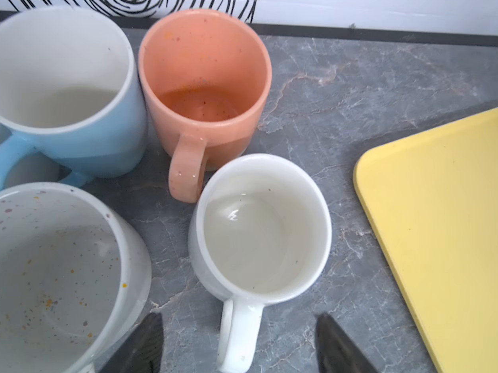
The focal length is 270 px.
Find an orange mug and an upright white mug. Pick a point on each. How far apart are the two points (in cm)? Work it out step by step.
Orange mug: at (205, 67), depth ≈ 22.3 cm
Upright white mug: at (259, 235), depth ≈ 23.9 cm
Difference across the image ≈ 14.3 cm
Depth difference = 23.9 - 22.3 = 1.6 cm
Straight-line distance = √(difference across the image² + depth difference²) = √(14.3² + 1.6²) = 14.4 cm
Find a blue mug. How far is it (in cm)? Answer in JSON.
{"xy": [54, 71], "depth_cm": 18.2}
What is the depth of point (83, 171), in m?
0.198
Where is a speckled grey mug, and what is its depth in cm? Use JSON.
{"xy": [26, 280], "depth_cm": 18.8}
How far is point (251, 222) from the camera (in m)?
0.242
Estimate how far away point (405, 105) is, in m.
0.313
